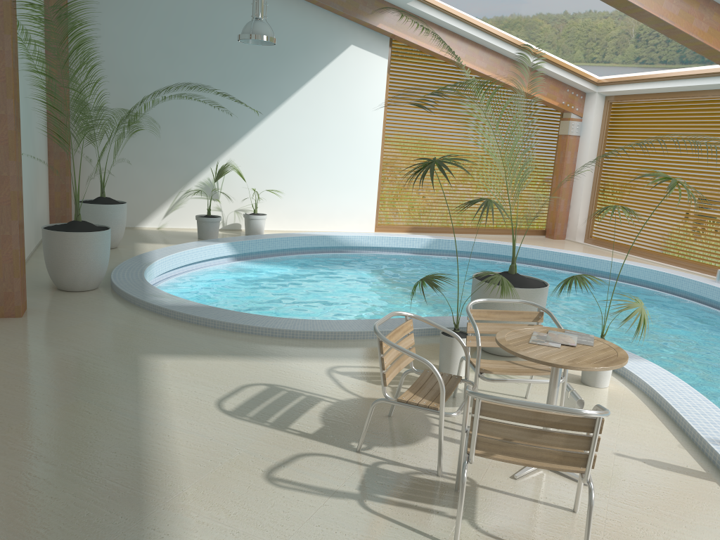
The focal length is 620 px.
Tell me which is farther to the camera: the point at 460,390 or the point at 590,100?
the point at 590,100

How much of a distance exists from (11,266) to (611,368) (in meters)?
4.86

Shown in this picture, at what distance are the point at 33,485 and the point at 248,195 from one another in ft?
28.2

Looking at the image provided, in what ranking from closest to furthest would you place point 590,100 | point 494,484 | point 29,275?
point 494,484 < point 29,275 < point 590,100

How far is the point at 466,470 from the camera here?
110 inches

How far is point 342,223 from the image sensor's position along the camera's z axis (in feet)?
39.3

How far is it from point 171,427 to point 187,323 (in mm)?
2081

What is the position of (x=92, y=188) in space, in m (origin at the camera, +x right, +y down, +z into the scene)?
(-4.43, -1.36, 10.34)

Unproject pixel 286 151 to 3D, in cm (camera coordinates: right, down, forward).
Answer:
(-133, -215, 1130)

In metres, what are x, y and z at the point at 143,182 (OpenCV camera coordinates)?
(-3.68, -1.49, 10.58)

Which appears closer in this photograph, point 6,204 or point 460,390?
point 460,390

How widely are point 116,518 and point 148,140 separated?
871cm

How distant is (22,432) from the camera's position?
349 centimetres

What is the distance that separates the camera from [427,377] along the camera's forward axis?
379 cm

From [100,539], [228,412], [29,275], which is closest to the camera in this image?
[100,539]

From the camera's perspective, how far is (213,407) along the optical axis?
3997mm

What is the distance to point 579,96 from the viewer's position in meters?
12.8

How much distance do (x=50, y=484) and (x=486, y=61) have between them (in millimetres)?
10943

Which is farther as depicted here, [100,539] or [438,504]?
[438,504]

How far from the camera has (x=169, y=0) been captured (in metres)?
10.1

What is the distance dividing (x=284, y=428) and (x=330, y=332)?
1.78 metres

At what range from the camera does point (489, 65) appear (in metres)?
11.9

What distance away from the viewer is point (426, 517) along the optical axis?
2977 mm
